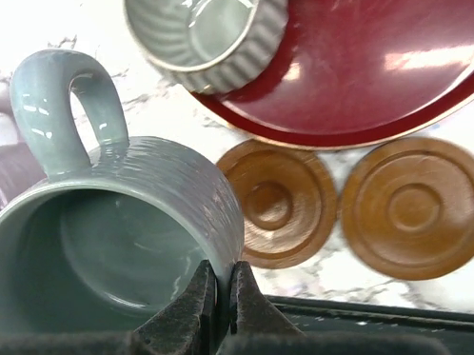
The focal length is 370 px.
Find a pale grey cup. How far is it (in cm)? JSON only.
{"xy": [210, 41], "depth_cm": 28.6}
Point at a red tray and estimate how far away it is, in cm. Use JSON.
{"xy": [369, 67], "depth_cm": 26.8}
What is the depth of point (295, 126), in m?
0.290
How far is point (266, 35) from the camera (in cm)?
22.7
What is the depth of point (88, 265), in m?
0.174
